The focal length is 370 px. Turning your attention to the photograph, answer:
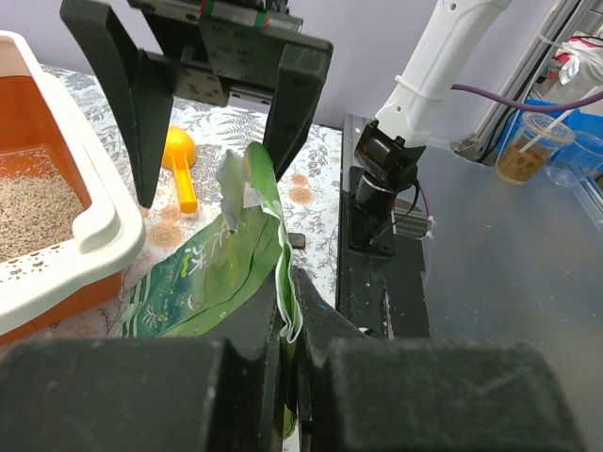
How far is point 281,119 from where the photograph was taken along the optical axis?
191mm

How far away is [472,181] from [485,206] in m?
0.074

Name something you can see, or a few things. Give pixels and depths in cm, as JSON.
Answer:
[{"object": "scoop", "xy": [180, 160], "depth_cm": 56.9}, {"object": "litter", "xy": [33, 212], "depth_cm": 45.0}]

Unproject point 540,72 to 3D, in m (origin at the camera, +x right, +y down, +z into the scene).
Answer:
(0.454, -0.289, 0.673)

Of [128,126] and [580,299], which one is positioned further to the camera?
[580,299]

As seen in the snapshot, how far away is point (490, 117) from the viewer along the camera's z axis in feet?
2.473

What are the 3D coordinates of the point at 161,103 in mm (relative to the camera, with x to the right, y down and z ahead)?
(-83, -79, 229)

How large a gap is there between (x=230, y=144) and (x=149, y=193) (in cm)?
44.4

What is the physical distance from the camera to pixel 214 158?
62.5cm

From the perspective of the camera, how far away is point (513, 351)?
0.033 metres

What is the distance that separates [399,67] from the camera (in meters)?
0.728

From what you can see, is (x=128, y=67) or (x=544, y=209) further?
(x=544, y=209)

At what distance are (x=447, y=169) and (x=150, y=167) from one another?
2.134ft

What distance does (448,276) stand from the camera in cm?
53.8

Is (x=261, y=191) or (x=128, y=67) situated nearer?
(x=261, y=191)

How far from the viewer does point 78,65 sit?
775 mm

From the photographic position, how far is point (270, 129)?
19.7cm

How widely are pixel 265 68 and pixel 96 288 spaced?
1.002 feet
